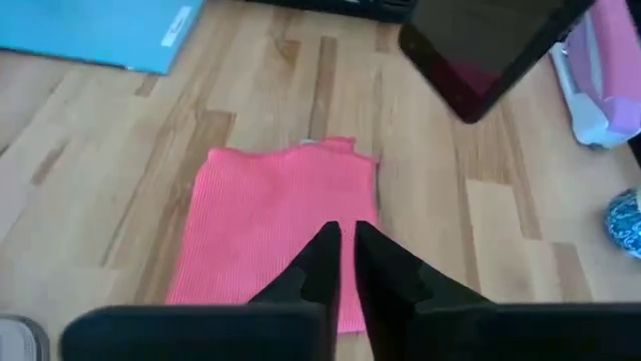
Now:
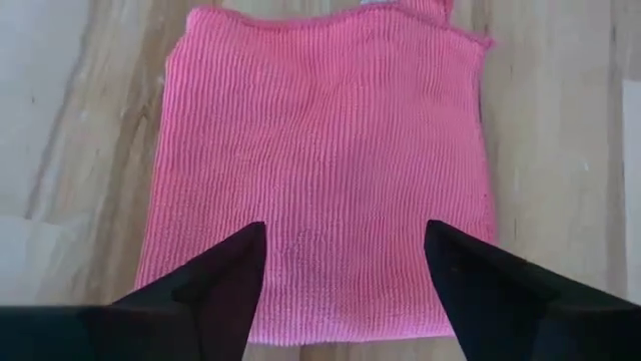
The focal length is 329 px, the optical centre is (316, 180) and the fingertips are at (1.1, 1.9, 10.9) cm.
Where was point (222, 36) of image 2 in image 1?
[227, 162]
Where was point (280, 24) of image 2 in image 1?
[259, 155]
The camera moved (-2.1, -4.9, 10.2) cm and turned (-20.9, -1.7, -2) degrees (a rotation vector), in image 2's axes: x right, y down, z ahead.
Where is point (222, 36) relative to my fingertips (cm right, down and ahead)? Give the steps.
Match in image 1: (227, 162)
Lens distortion: small
Without the rotation = (227, 162) rotated by (20.9, 1.7, 2) degrees = (233, 31)
Shift in x = 233 - 222 = 11 px
Pixels from centre = 233 - 316 = -83 px
Depth = (focal length · move right - pixels from centre · move ahead) / shift = (329 · (-2.1) - (-83) · 10.2) / 11 = (-690.9 - (-846.6)) / 11 = 155.7 / 11 = 14.2 cm
Right of the camera = (x - centre x) · depth / focal length = (222 - 316) · 14.2 / 329 = -4.1 cm
Down from the camera = (y - centre y) · depth / focal length = (36 - 180) · 14.2 / 329 = -6.2 cm
From the fingertips = (right, down, depth) - fingertips = (-4.1, -6.2, 14.2) - (1.1, 1.9, 10.9) = (-5.2, -8.1, 3.3) cm
Between the fingers? no
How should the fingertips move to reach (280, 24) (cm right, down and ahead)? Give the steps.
Match in image 1: (259, 155)
Lens distortion: small, but there's too little parallax to triangulate reliably
Depth ≈ 14.2 cm
Right of the camera = (x - centre x) · depth / focal length = (280 - 316) · 14.2 / 329 = -1.6 cm
Down from the camera = (y - centre y) · depth / focal length = (24 - 180) · 14.2 / 329 = -6.7 cm
From the fingertips = (right, down, depth) - fingertips = (-1.6, -6.7, 14.2) - (1.1, 1.9, 10.9) = (-2.7, -8.6, 3.3) cm
Between the fingers? no
